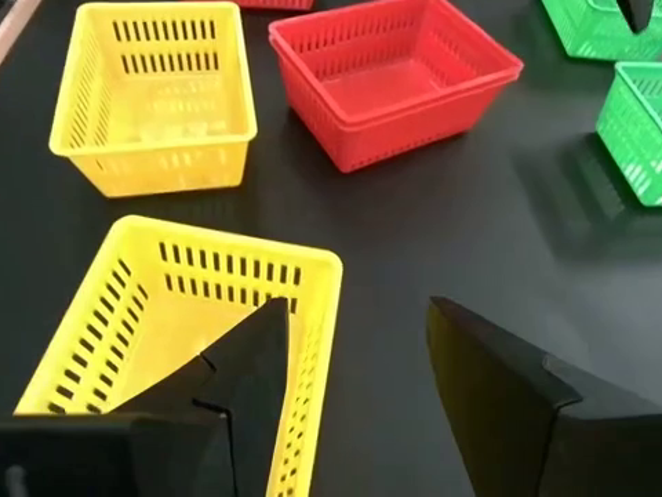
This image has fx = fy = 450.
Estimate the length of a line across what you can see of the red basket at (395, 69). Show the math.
Physical span ≈ 15.4 cm
Edge pixels: (290, 104), (490, 37)
Apparent span = √((490 - 290)² + (104 - 37)²) = 211 px
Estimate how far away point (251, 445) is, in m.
0.069
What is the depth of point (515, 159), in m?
0.352
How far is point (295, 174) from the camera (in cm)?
32.0
